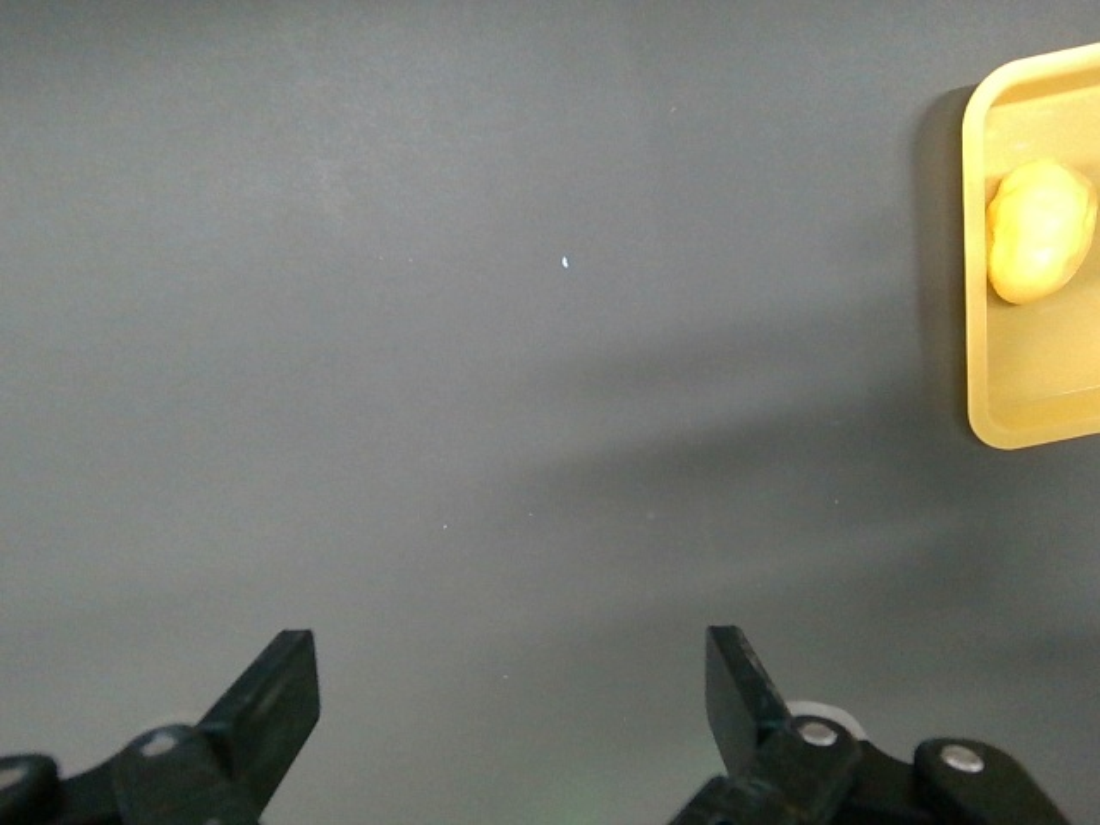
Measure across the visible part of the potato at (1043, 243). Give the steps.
True size ≈ 8.9 cm
Opposite edges: (1043, 160), (1043, 298)
Apparent size = 298 − 160 = 138 px
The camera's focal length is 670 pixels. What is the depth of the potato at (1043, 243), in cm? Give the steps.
Depth = focal length × true size / apparent size = 670 × 8.9 / 138 = 43.2 cm
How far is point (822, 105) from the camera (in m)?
0.446
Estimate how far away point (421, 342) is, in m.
0.481
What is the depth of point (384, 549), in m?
0.525
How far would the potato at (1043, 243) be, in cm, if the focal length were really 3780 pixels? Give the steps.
Depth = focal length × true size / apparent size = 3780 × 8.9 / 138 = 243.8 cm
